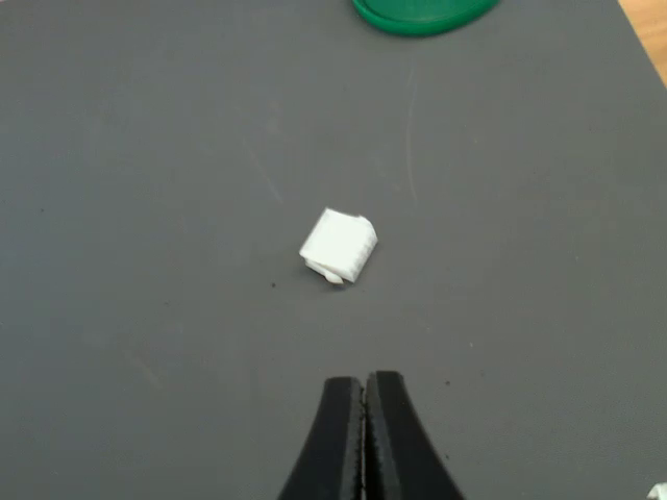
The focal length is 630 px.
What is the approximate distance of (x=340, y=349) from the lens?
0.847 ft

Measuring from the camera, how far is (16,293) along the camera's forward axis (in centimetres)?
30.9

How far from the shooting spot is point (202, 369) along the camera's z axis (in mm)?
268

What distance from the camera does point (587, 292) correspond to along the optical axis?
24.6cm

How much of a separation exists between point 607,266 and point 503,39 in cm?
13.1

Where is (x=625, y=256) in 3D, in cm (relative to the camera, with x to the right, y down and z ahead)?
(11.3, 0.2, 24.9)

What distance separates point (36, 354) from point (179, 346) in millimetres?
69

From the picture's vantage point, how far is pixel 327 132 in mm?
312

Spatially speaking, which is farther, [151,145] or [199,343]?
[151,145]

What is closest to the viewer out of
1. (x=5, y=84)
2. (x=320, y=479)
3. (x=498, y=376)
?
(x=320, y=479)

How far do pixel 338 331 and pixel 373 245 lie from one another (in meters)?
0.041

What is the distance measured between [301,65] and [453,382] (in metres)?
0.189

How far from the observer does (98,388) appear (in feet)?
0.901

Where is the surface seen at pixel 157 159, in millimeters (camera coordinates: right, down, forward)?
(-92, -47, 329)

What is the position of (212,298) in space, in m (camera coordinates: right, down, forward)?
(-0.055, 0.021, 0.283)

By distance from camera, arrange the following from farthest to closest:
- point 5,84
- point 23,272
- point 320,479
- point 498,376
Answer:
point 5,84 → point 23,272 → point 498,376 → point 320,479

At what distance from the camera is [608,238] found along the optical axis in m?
0.254

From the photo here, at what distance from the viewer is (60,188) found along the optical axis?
33.5cm

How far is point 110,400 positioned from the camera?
10.65 inches

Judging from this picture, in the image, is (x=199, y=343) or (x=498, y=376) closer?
(x=498, y=376)

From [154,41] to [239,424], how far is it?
0.779ft

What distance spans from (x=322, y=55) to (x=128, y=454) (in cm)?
21.7

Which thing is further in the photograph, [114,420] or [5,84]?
[5,84]
